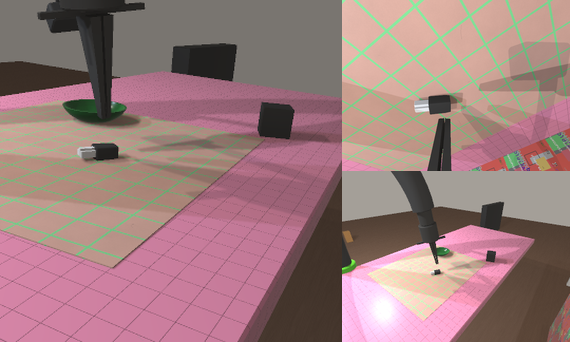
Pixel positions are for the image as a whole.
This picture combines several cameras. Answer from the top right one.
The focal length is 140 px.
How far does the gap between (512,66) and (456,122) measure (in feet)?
0.334

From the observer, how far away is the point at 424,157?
0.238m

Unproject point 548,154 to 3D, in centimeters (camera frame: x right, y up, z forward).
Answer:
(32.1, -23.8, 48.9)

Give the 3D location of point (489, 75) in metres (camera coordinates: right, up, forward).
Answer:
(0.036, 0.011, 0.152)

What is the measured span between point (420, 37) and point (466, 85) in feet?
0.229

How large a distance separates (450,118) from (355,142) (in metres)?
0.130

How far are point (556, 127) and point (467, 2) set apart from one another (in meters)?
0.258

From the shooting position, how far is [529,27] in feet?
0.414

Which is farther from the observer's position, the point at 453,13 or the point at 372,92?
the point at 372,92

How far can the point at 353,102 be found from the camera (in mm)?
146

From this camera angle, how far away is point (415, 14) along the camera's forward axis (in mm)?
106

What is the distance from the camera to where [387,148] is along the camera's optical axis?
20.6cm

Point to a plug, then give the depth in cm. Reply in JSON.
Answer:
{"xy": [434, 104], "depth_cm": 14.8}

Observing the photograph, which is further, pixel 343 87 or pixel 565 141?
pixel 565 141

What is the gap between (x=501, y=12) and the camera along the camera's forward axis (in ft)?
0.374

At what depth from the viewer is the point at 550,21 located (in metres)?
0.126

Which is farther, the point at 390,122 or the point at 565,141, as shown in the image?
the point at 565,141

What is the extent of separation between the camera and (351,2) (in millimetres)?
95
